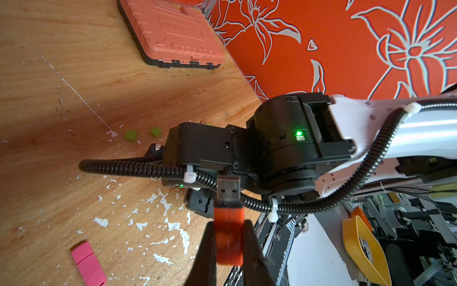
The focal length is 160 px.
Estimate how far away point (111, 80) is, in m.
0.34
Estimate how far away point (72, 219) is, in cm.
22.4
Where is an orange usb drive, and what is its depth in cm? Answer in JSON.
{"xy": [227, 239], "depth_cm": 8.2}
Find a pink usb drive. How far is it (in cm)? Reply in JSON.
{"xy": [89, 267], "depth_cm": 21.2}
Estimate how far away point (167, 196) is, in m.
0.31
